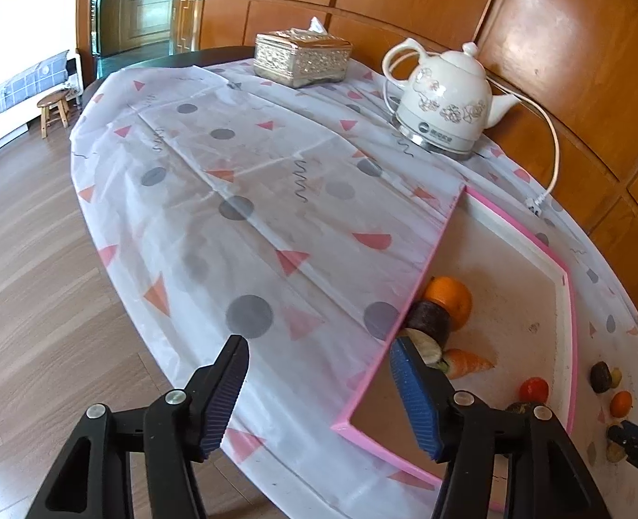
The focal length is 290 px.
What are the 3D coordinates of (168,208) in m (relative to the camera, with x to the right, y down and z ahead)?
(-0.130, -0.045, 0.223)

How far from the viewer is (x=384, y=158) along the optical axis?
345 mm

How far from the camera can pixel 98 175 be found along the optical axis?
0.794 ft

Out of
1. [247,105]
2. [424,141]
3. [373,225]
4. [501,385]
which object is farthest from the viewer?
[424,141]

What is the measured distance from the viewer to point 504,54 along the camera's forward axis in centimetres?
34.6

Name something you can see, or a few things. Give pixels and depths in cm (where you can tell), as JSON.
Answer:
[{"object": "white kettle", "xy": [442, 96], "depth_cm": 34.9}, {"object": "tomato", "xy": [533, 390], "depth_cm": 16.1}, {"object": "carrot", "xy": [466, 362], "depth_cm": 16.9}, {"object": "gold tissue box", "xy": [301, 57], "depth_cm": 41.9}, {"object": "pink-rimmed tray", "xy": [568, 312]}, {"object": "wooden floor", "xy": [16, 266]}]

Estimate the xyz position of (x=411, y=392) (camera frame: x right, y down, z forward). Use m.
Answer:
(0.032, 0.046, 0.089)

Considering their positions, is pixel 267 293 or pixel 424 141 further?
pixel 424 141

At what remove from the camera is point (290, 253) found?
0.724 ft

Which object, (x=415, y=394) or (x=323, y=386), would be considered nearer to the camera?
(x=415, y=394)

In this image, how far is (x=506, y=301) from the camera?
0.240 meters

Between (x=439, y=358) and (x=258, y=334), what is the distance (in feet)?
0.385

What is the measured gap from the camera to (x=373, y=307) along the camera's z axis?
0.207 m

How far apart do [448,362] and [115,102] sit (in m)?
0.530

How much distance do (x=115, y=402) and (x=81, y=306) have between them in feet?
0.994

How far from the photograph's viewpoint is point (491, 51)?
362 mm

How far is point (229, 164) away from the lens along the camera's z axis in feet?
0.907

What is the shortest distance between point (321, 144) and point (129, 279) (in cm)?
26.0
